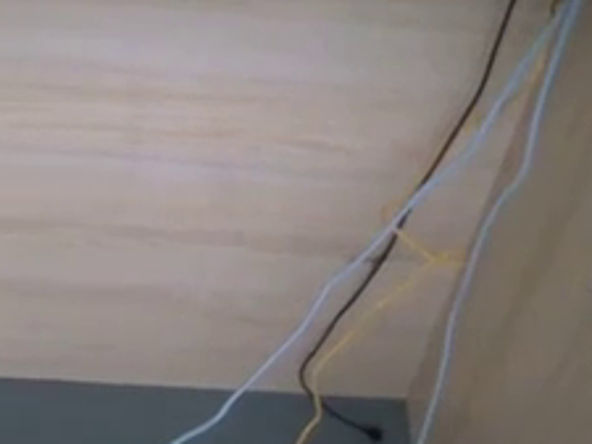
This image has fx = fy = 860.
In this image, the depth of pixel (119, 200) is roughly 103.3 cm.
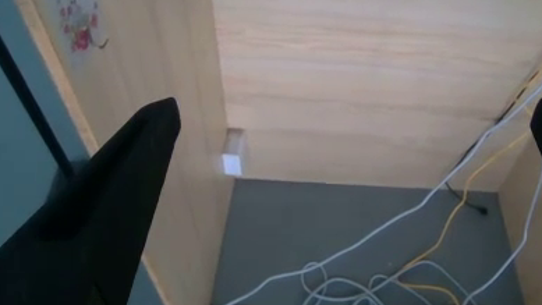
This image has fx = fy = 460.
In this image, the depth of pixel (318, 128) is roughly 111.8 cm.
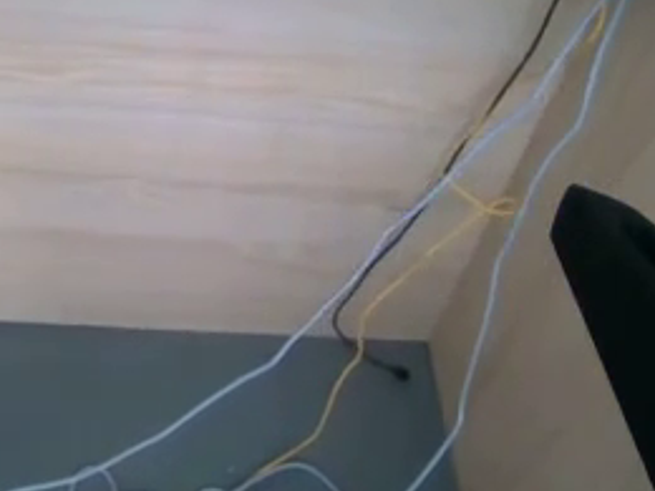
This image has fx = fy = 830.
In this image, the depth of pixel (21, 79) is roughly 92.3 cm.
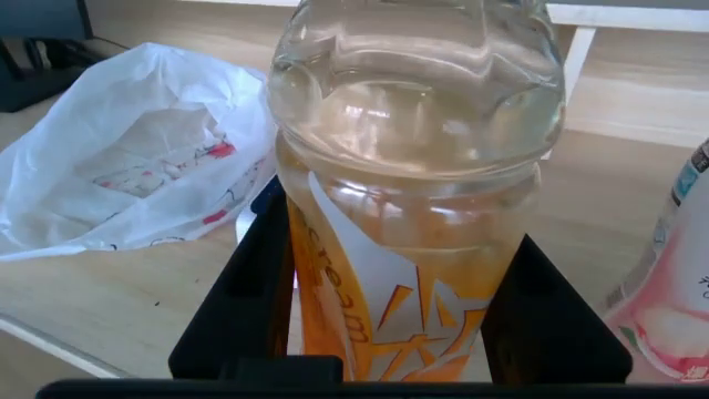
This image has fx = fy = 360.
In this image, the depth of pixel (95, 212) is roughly 38.7 cm.
